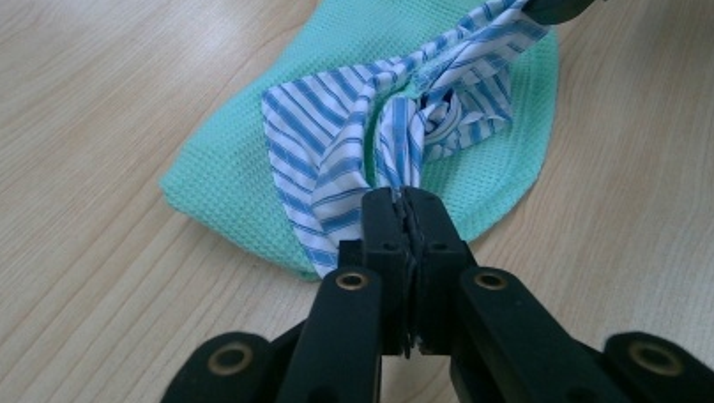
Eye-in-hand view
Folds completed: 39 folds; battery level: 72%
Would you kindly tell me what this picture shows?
It shows a black gripper at a bunched blue-and-white striped cloth resting on a mint-green textured cloth on a wood-grain surface.
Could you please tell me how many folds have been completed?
39 folds
The spot at (x=23, y=174) closer than 30 cm to the lens? Write 1 for yes and 0 for no.
1
Please report the distance between the lens and the spot at (x=672, y=280).
Approximately 13.7 cm.
ok so the spot at (x=204, y=105) and the spot at (x=280, y=232), which one is further away from the camera in this shot
The spot at (x=204, y=105).
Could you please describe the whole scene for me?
A textured mint-green cloth lies on a light wood-grain surface, with a blue-and-white striped cloth bunched and twisted on top of it. A black gripper reaches in from the bottom of the view with its jaws at the striped cloth. Another dark object is partly visible at the top edge, at the end of the striped cloth.
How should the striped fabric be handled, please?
Grip it gently by a fold and lift it slowly so that it doesn't drag the cloth beneath it.
What distance is the green cloth at (x=239, y=152) from the camera at?
Approximately 14.6 cm.
